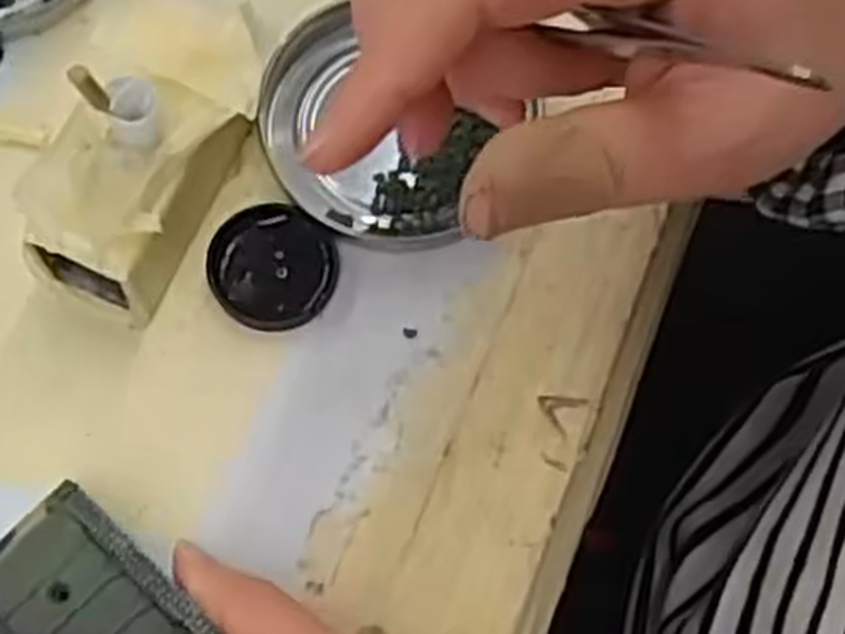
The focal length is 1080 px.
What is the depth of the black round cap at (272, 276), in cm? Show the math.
Edges: (204, 268), (341, 268)
Physical size ≈ 3.8 cm
Apparent size = 341 − 204 = 137 px
Distance from the camera = focal length × physical size ÷ apparent size = 1080 × 3.8 ÷ 137 = 30.0 cm
